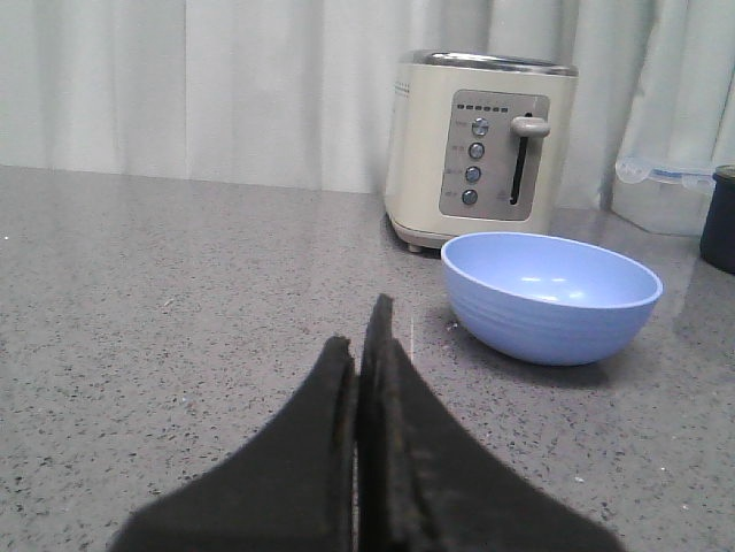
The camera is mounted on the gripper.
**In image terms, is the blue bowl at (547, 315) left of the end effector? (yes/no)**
No.

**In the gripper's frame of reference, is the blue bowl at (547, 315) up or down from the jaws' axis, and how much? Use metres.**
0.066 metres down.

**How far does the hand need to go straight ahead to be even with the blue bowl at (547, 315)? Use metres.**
0.173 metres.

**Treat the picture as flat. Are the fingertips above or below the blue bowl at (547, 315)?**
Below.

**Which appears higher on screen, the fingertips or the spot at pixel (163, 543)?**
The fingertips.

